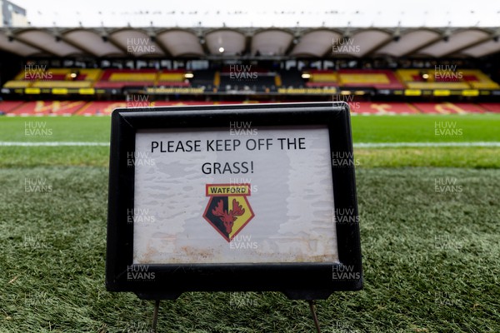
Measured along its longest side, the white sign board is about 11.4 in.
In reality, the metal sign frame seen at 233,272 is 13.7 in wide.
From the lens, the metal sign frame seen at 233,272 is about 18.6 in away.
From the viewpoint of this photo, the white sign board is 19.8 in away.
